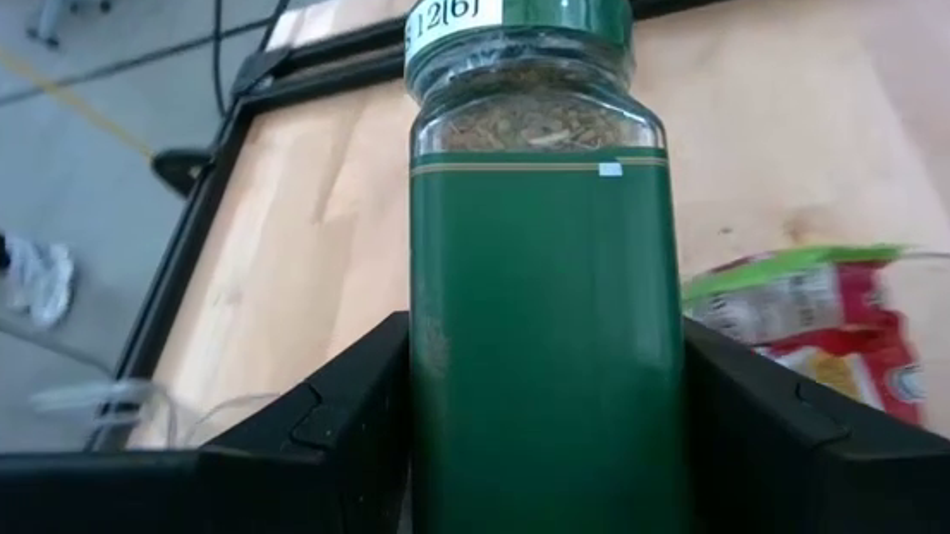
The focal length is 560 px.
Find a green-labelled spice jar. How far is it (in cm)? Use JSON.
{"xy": [541, 260], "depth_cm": 7.9}
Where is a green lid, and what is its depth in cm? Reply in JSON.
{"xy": [516, 19], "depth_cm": 8.5}
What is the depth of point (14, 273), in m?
2.13
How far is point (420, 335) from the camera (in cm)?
8.2
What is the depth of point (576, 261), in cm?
7.9
